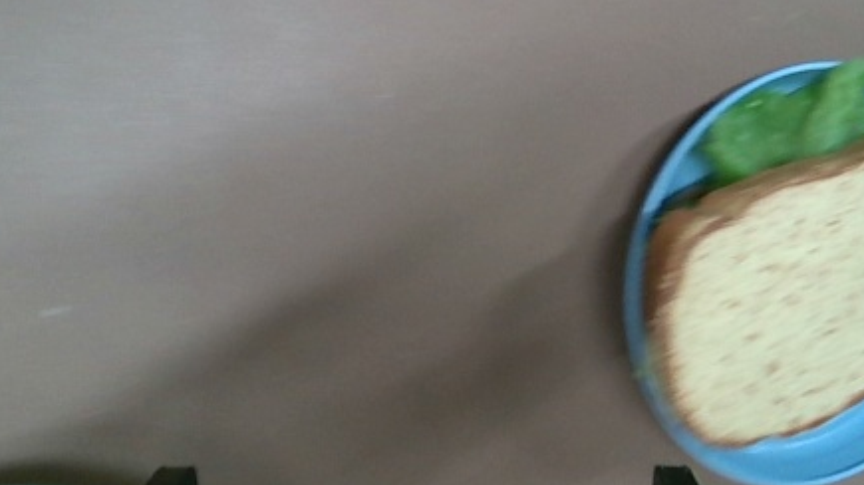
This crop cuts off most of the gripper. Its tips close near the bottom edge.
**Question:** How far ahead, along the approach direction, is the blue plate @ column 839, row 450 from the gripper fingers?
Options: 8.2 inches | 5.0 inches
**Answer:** 8.2 inches

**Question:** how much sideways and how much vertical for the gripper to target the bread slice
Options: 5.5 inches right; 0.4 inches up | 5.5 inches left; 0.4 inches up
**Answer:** 5.5 inches right; 0.4 inches up

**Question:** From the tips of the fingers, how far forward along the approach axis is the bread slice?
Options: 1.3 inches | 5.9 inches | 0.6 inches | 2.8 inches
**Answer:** 5.9 inches

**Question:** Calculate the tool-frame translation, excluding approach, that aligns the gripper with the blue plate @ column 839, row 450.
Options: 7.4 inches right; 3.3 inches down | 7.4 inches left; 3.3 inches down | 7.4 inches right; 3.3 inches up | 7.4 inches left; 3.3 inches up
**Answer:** 7.4 inches right; 3.3 inches down

